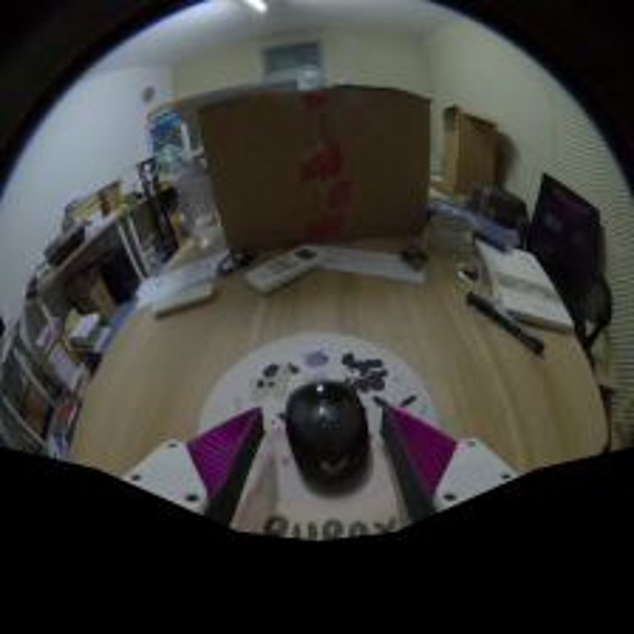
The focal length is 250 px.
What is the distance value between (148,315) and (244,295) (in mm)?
189

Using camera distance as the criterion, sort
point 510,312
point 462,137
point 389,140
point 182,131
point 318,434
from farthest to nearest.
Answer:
point 182,131
point 462,137
point 389,140
point 510,312
point 318,434

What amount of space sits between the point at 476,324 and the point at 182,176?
626 millimetres

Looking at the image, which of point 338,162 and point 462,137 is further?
point 462,137

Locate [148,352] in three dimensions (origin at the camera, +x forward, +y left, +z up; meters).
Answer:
(0.299, 0.248, -0.053)

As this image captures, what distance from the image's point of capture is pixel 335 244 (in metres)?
0.471

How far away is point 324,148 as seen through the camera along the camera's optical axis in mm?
349

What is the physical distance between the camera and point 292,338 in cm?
29.6

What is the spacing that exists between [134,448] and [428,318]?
39.9 cm

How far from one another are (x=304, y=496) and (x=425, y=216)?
1.730ft

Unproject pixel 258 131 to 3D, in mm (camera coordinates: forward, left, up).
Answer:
(316, 97, 305)

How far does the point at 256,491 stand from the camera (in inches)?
6.47

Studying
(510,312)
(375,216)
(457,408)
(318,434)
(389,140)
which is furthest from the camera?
(375,216)

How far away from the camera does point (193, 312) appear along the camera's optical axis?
1.169 feet

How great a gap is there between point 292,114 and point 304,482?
484 millimetres

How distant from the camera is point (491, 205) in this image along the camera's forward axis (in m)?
1.244

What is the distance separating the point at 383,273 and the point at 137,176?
349.0 centimetres

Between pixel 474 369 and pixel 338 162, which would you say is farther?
pixel 338 162

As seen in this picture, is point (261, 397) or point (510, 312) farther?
point (510, 312)

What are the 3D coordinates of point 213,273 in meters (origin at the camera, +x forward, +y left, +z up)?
(0.441, 0.198, 0.083)

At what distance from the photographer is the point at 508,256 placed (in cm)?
38.9

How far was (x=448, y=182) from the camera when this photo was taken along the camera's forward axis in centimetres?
179.2

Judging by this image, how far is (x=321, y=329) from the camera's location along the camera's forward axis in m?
0.306
